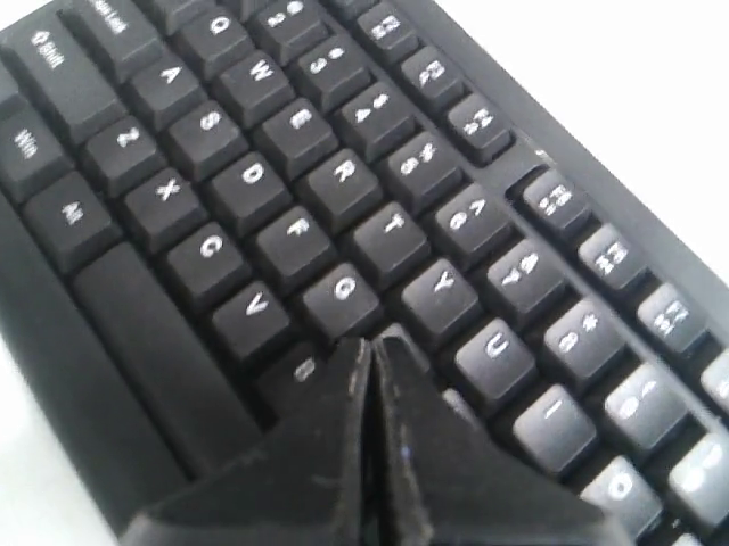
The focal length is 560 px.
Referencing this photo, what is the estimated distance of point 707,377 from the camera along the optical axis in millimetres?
127

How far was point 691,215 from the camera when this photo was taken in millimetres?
167

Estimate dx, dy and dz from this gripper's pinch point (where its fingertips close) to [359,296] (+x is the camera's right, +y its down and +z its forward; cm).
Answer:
(-0.3, -2.3, 1.3)

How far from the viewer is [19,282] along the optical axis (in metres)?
0.14

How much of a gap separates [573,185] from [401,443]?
94 mm

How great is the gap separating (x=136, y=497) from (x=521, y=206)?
0.11 metres

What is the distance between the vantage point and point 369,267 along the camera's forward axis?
136mm

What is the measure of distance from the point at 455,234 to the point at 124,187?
0.276 ft

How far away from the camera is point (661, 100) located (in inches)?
7.06

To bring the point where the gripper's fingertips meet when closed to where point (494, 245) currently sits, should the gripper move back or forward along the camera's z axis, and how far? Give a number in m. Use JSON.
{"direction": "forward", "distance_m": 0.019}

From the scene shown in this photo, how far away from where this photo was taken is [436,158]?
0.473 feet

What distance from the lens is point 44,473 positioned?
0.14 metres

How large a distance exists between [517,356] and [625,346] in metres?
0.03

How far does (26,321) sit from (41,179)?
36 millimetres

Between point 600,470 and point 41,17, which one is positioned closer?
point 600,470

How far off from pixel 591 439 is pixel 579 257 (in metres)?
0.04

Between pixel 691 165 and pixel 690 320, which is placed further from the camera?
pixel 691 165

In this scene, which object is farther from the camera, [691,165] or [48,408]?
[691,165]

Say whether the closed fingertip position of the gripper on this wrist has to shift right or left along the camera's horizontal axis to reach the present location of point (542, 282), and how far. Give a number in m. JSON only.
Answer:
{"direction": "right", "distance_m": 0.041}

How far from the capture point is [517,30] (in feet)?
0.61

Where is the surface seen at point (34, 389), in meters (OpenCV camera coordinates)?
(-0.077, 0.033, 0.133)

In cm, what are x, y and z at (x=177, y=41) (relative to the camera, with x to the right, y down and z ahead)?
(-5.2, -5.8, 15.7)

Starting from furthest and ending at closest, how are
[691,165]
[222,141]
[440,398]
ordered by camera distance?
1. [691,165]
2. [222,141]
3. [440,398]

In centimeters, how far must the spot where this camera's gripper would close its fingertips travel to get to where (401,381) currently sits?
2.9

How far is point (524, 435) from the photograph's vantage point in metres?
0.12

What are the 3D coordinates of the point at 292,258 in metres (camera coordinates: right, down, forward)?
(-0.017, 0.002, 0.136)

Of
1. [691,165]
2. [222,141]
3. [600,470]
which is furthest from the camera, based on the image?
[691,165]
